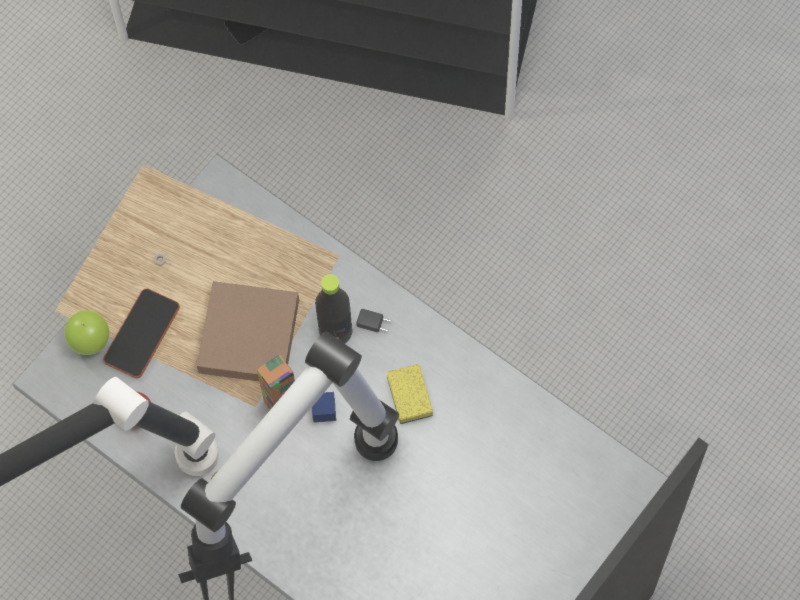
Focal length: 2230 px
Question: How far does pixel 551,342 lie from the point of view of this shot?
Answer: 15.7 feet

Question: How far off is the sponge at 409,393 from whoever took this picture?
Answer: 12.9 feet

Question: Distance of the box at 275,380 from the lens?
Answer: 12.4 feet

